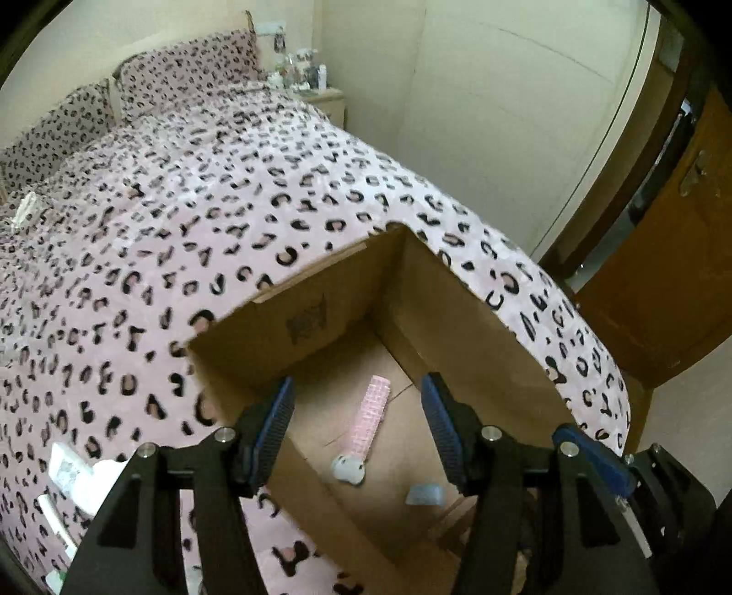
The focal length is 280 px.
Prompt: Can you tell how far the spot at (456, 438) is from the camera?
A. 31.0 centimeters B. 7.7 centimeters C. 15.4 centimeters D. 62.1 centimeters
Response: B. 7.7 centimeters

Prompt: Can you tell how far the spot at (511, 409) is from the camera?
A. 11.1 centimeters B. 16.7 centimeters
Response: B. 16.7 centimeters

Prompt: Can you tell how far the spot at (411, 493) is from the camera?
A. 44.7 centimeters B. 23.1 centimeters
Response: B. 23.1 centimeters

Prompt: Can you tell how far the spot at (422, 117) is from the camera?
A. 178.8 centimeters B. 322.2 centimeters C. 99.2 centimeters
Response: C. 99.2 centimeters

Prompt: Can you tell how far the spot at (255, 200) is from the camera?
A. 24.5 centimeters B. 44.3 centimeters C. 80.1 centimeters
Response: B. 44.3 centimeters

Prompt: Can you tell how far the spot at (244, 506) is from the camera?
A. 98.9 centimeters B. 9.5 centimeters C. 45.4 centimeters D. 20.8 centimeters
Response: D. 20.8 centimeters

